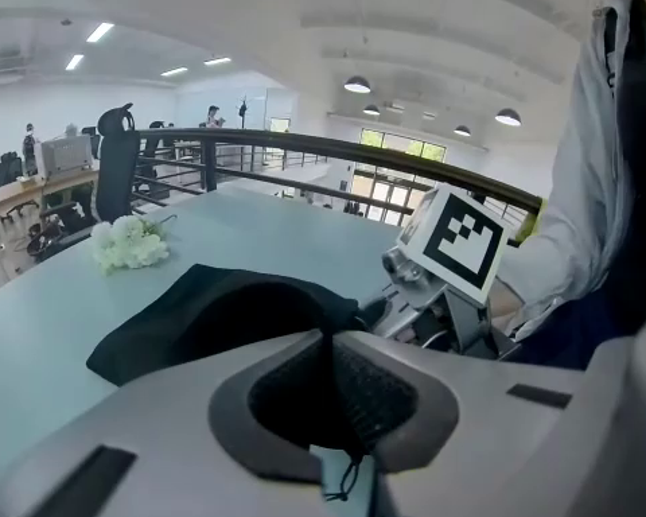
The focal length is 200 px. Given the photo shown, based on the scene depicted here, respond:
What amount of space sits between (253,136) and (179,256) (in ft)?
2.43

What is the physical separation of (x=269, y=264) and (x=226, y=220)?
251 millimetres

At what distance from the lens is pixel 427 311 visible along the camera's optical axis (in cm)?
14.1

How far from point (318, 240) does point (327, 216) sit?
187 mm

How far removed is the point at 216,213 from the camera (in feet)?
1.89

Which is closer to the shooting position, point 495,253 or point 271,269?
point 495,253

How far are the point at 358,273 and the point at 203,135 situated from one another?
114.2 cm

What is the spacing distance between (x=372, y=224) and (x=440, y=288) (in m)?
0.58

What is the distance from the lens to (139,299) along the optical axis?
0.866ft

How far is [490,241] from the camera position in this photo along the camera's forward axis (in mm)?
120

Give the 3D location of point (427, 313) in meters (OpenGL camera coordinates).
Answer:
(0.077, -0.042, -0.141)

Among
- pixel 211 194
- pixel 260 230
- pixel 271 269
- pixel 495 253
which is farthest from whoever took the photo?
pixel 211 194

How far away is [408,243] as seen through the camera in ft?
0.42

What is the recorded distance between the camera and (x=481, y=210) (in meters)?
0.12

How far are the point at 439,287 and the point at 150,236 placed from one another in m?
0.46

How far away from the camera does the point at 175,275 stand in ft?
1.08

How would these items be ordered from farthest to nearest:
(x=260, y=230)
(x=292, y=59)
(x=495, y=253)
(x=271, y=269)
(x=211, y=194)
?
(x=292, y=59), (x=211, y=194), (x=260, y=230), (x=271, y=269), (x=495, y=253)

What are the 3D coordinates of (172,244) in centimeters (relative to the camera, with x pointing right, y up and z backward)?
(-34.5, 2.5, -40.4)

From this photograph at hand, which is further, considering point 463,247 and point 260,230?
point 260,230

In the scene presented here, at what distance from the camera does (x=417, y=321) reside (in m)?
0.14

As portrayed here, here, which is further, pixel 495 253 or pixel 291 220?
pixel 291 220

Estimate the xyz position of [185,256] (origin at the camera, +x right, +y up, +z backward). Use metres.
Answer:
(-0.289, -0.002, -0.380)

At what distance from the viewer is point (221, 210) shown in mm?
598
